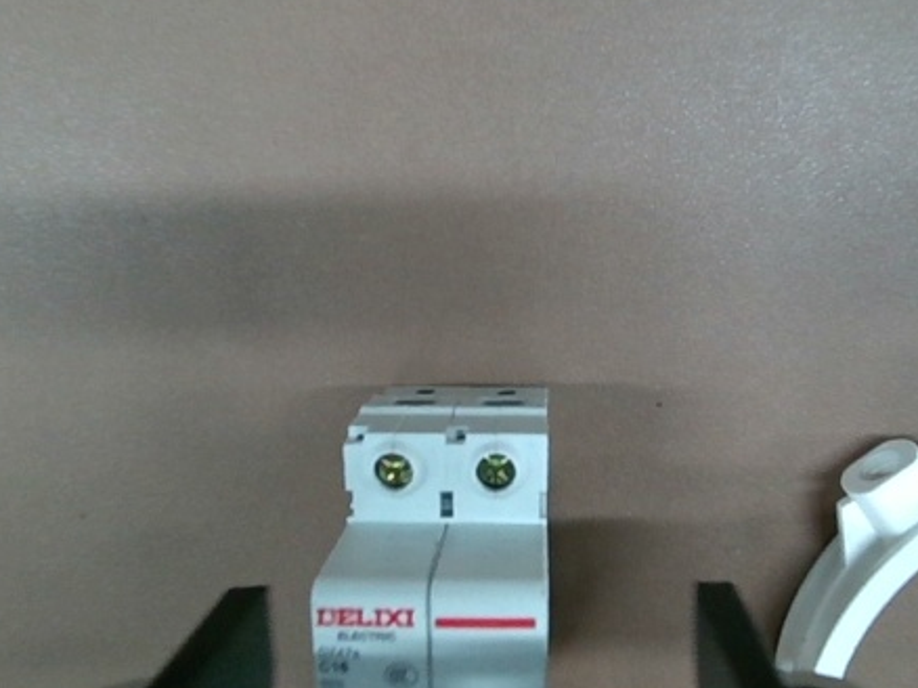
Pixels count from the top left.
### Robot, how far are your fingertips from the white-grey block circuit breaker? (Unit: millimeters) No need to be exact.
around 44 millimeters

